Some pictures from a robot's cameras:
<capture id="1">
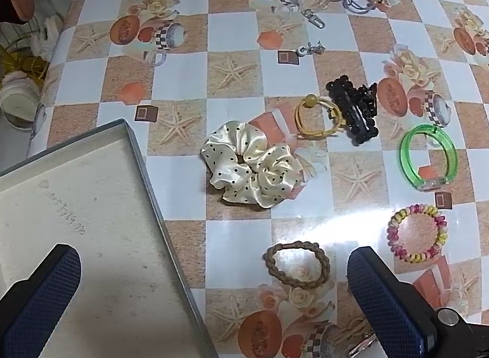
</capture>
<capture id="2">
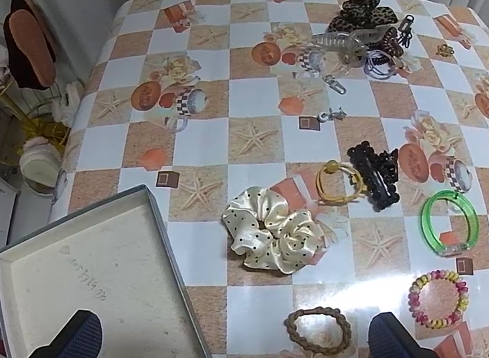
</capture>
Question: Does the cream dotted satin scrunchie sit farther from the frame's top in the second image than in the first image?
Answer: yes

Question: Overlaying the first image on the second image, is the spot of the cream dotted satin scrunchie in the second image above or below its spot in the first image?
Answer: below

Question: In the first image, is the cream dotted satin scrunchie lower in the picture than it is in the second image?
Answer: no

